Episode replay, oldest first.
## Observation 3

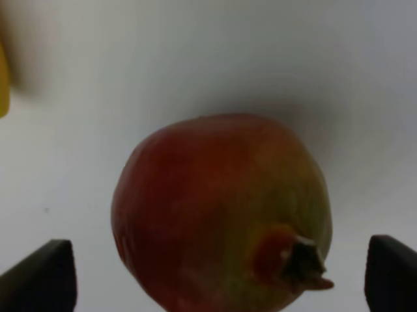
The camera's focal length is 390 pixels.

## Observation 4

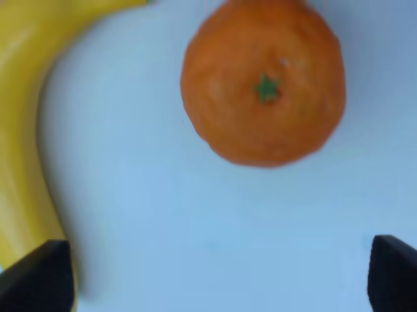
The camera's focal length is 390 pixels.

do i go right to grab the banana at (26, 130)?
Nope

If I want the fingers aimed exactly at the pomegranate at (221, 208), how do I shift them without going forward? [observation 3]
Left by 0.1 cm, up by 2.0 cm

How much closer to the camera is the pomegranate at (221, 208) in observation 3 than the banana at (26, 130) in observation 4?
9.6 cm

